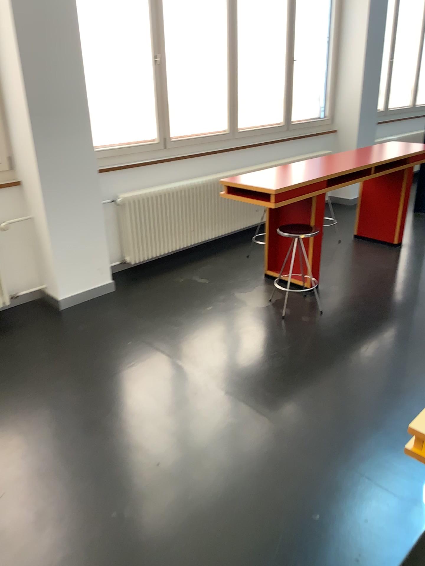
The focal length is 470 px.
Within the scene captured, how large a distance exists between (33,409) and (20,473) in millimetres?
437

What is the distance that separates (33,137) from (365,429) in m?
2.60

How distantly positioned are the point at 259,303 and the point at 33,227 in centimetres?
175

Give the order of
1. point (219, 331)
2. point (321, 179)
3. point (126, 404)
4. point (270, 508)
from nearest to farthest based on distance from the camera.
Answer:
1. point (270, 508)
2. point (126, 404)
3. point (219, 331)
4. point (321, 179)

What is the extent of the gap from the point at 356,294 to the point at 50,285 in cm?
230

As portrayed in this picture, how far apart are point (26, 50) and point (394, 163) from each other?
2.90m

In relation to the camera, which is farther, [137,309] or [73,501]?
[137,309]

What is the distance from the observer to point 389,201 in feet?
14.6

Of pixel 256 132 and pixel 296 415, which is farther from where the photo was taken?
pixel 256 132

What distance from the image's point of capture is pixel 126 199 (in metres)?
3.88

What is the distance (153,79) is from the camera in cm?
402

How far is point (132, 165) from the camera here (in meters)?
4.00

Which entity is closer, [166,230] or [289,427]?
[289,427]

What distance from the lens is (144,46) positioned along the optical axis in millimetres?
3934

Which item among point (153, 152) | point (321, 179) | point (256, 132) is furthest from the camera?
point (256, 132)

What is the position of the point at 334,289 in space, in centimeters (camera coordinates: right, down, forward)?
(96, 10, 370)

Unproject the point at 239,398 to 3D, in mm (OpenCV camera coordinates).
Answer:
(144, 635, 2463)

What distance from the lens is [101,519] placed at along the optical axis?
5.89 feet

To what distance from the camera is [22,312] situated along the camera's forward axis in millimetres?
3410

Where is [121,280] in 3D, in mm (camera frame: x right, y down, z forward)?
(-748, 33, 3922)

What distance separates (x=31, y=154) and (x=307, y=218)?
198 cm

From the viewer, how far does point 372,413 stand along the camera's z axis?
2314 millimetres

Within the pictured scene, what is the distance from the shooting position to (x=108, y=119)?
152 inches
